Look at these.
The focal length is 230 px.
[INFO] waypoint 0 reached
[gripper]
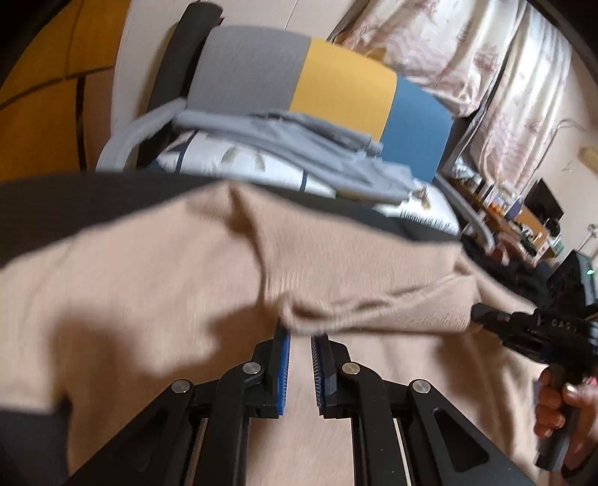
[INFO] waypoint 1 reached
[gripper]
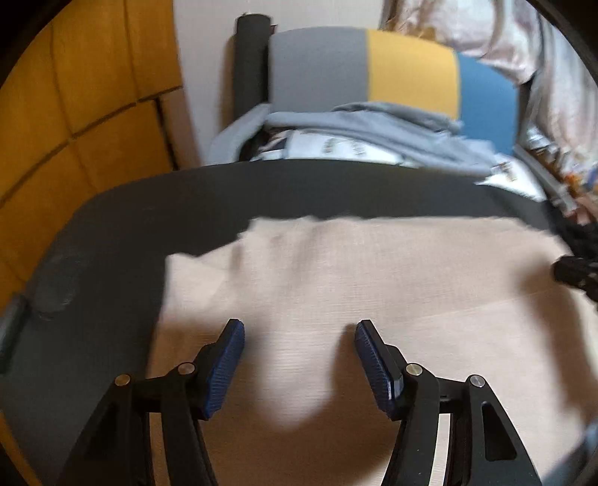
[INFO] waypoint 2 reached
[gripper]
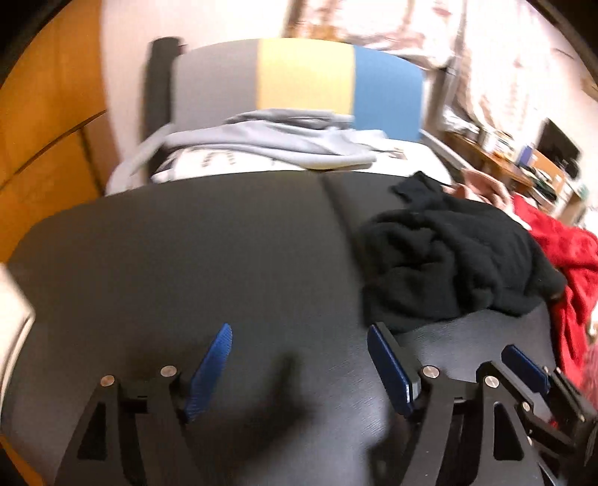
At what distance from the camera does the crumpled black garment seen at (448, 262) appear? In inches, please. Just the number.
7.8
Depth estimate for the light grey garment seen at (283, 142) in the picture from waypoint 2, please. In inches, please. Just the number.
26.0
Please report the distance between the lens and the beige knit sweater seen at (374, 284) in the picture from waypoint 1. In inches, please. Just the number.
5.4
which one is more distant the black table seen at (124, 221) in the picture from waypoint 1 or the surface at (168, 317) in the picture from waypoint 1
black table seen at (124, 221) in the picture from waypoint 1
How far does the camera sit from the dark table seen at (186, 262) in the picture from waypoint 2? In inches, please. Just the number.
10.0
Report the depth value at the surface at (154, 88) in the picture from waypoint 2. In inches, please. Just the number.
26.0
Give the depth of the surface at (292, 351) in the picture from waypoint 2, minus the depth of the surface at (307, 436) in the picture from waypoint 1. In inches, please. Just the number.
4.1
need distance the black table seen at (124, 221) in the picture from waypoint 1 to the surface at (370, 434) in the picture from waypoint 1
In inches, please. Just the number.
15.1
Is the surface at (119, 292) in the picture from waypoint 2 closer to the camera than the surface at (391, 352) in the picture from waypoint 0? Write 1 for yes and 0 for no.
0
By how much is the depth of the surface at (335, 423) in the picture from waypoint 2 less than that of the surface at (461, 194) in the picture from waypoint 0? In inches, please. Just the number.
38.0
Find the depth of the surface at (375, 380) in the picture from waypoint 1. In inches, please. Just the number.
3.1
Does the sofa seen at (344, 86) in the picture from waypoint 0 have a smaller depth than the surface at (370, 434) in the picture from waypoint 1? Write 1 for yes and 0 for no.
0
